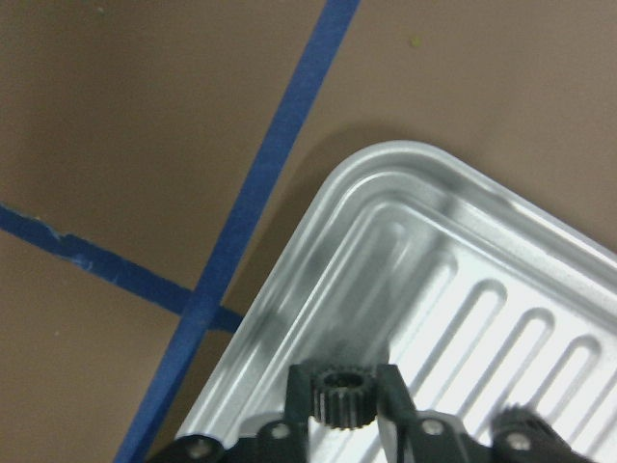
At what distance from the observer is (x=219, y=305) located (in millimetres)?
157

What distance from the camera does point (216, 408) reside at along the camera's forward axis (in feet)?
0.52

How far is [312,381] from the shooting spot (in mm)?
145

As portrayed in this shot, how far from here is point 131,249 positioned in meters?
0.15

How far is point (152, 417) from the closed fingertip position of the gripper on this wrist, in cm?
6.9

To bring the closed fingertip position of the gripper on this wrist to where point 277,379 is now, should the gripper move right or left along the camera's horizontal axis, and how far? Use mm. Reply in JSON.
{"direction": "left", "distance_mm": 24}

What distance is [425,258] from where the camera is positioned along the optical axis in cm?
15.4

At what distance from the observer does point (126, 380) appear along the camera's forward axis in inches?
6.30

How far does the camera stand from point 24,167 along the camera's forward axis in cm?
15.2

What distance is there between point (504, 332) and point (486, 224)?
3.9 centimetres

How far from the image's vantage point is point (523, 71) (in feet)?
0.49

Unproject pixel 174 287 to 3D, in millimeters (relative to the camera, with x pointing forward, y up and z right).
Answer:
(156, -20, -47)

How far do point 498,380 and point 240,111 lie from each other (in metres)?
0.13

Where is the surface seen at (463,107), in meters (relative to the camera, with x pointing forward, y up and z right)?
(0.150, 0.041, 0.051)

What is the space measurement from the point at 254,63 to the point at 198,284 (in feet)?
0.25

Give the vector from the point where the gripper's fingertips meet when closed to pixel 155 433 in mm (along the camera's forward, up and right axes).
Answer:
(2, -16, -68)

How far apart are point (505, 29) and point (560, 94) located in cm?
2.8

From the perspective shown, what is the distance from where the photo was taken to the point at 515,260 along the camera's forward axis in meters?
0.15

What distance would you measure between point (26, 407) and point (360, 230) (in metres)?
0.14

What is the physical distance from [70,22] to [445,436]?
0.543 feet

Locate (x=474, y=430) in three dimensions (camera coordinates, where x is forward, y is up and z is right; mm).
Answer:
(161, -72, 59)
